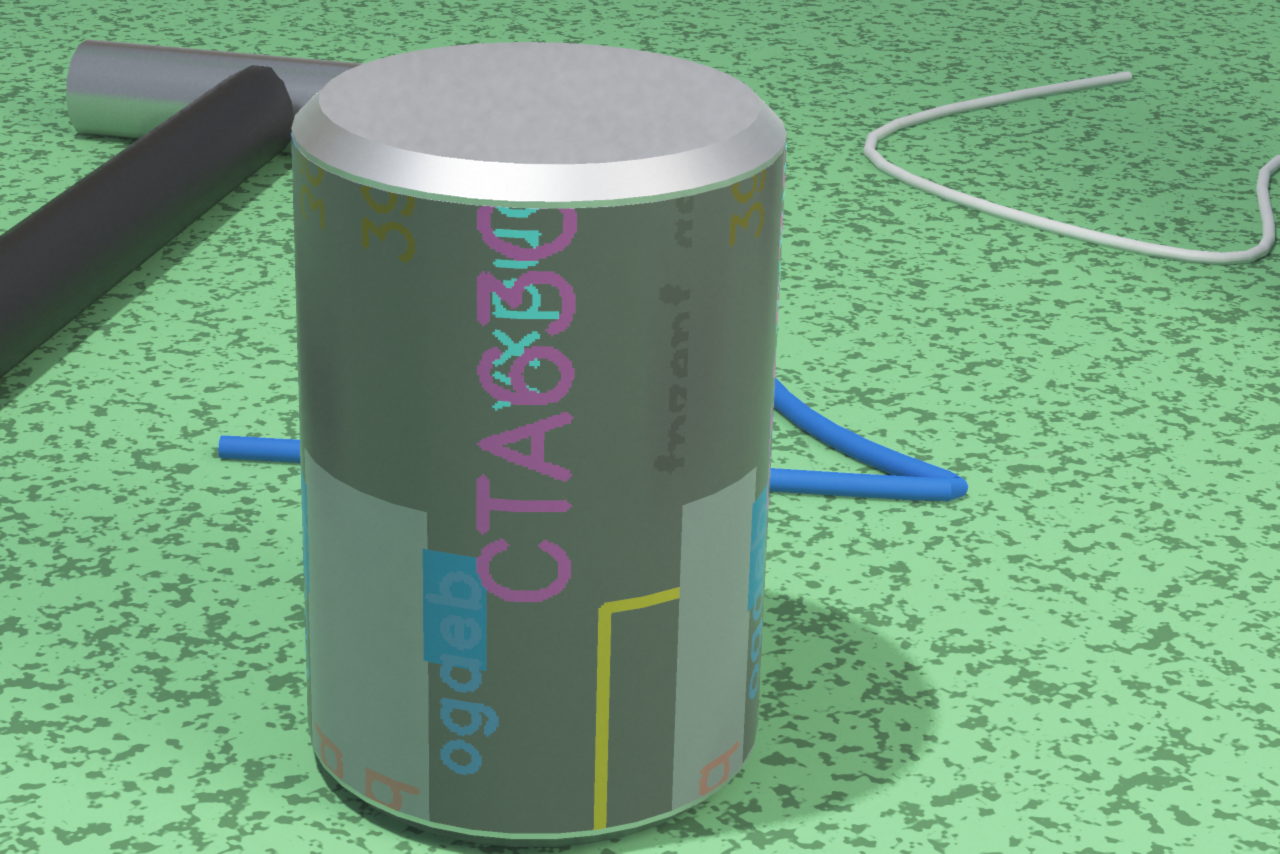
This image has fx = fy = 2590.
**Question:** What's the camera-distance offset of the hammer at (148,173) beyond the point at (343,167)? Roughly is fine. Tell me briefly.
**Answer:** Estimated 26 cm.

**Question:** Which is further off, the point at (419,674) or the point at (152,173)? Answer in a sentence.
**Answer:** I'd go with the point at (152,173).

**Question:** Looking at this photo, what's the depth of the can at (535,433)? Roughly is fine. Tell me briefly.
**Answer:** Somewhere near 37 cm.

**Question:** depth of the point at (369,255)
Roughly is fine. Tell me briefly.
**Answer:** Roughly 37 cm.

**Question:** camera to the point at (611,622) distance pls
Roughly is fine. Answer in a sentence.
**Answer:** The point at (611,622) sits about 38 cm away.

**Question:** Find out if the point at (514,606) is farther than 30 cm from the camera
**Answer:** Yes

**Question:** how far is it the point at (611,622) to the hammer at (148,173)
Roughly is fine. Answer in a sentence.
**Answer:** That's roughly 29 cm.

**Question:** Please report the distance between the lens and the point at (811,838). Roughly is fine. Tell me briefly.
**Answer:** About 40 cm from the camera.

